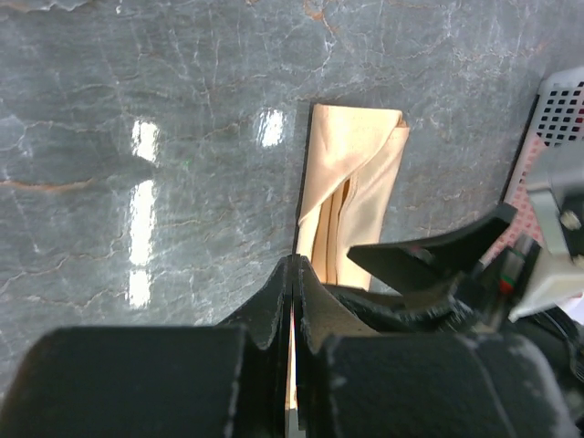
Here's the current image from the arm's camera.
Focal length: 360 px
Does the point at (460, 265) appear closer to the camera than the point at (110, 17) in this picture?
no
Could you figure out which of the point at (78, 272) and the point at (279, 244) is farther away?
the point at (279, 244)
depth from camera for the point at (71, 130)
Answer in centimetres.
16.4 cm
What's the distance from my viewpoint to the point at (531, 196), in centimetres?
14.2 cm
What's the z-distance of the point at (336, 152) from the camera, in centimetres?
25.3 cm
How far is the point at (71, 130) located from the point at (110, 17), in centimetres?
5.4 cm
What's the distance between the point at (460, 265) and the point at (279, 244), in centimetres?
12.5 cm
